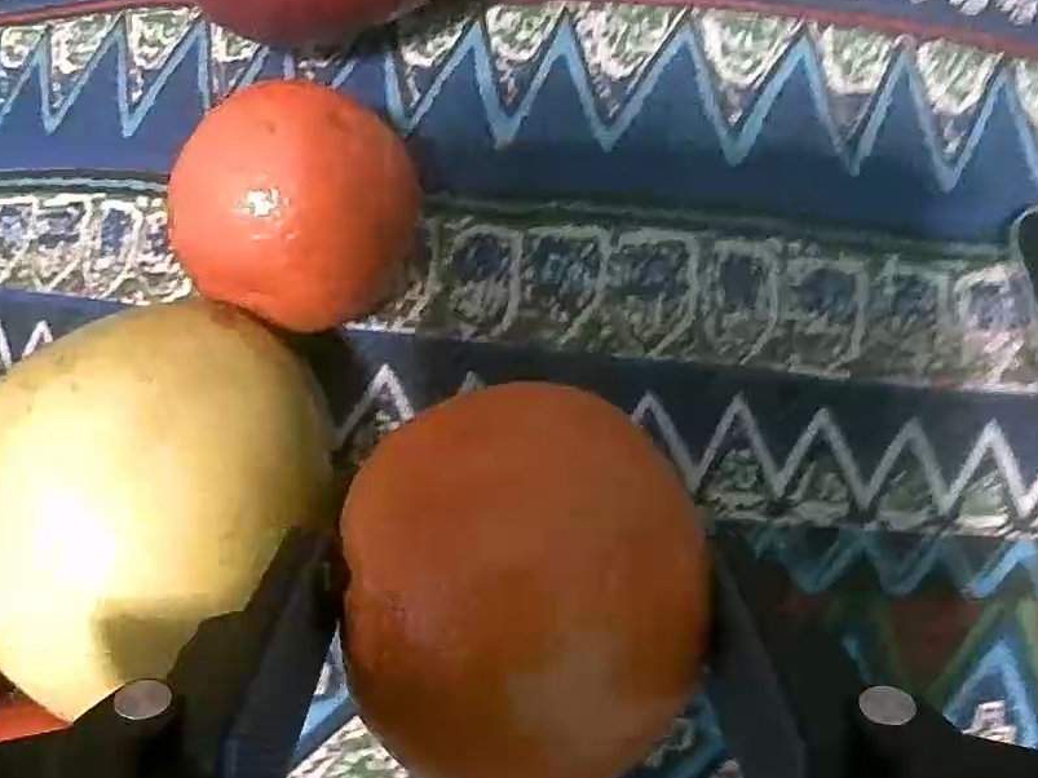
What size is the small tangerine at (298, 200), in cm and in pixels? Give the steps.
Actual span ≈ 4.2 cm
Edges: (248, 312), (346, 94)
Apparent span = sqrt((346 - 248)^2 + (312 - 94)^2) = 239 px
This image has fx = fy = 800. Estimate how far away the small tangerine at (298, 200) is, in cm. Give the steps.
Distance from the camera = focal length * actual span / apparent span = 800 * 4.2 / 239 = 14.1 cm
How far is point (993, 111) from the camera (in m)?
0.148
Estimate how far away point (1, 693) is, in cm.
12.9
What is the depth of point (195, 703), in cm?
7.4
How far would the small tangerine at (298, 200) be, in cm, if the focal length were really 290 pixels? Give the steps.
Distance from the camera = focal length * actual span / apparent span = 290 * 4.2 / 239 = 5.1 cm
